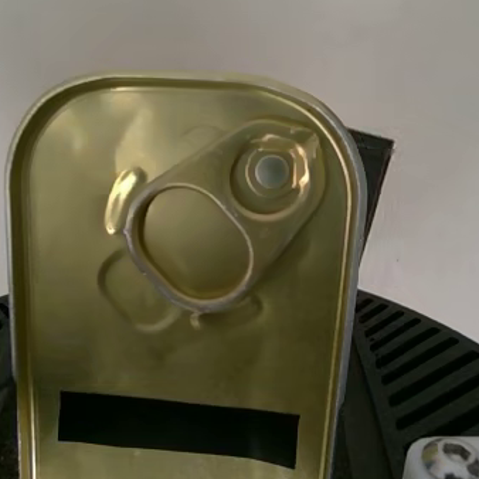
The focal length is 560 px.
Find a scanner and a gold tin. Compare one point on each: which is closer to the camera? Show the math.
Scanner: pixel (377, 177), depth: about 21.9 cm
Gold tin: pixel (182, 363), depth: about 9.6 cm
Depths: 9.6 < 21.9
Closer to the camera: gold tin
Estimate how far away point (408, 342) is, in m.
0.100
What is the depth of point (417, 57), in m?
0.209
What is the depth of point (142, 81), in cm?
8.9
